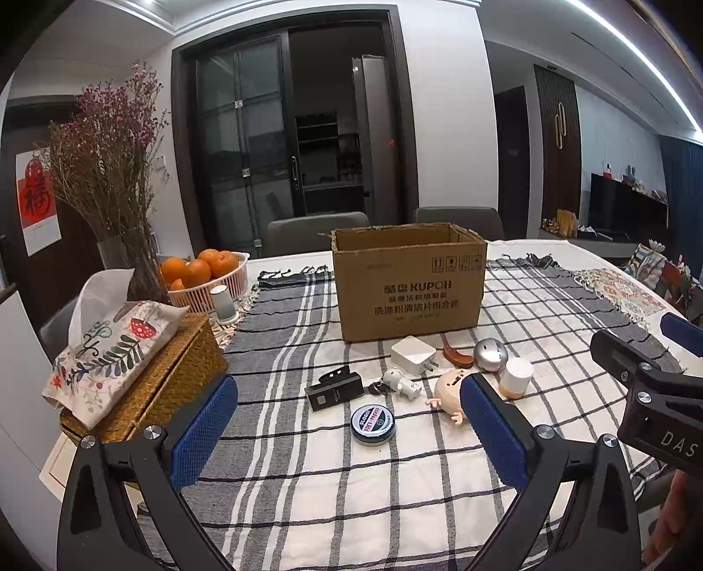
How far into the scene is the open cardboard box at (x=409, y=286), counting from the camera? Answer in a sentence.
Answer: The camera is separated from the open cardboard box at (x=409, y=286) by 0.383 m.
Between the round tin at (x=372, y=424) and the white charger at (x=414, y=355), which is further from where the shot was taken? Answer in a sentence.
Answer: Of the white charger at (x=414, y=355) and the round tin at (x=372, y=424), the more remote from the camera is the white charger.
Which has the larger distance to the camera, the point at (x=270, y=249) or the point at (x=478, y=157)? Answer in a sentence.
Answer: Out of the point at (x=270, y=249) and the point at (x=478, y=157), the one further from the camera is the point at (x=478, y=157).
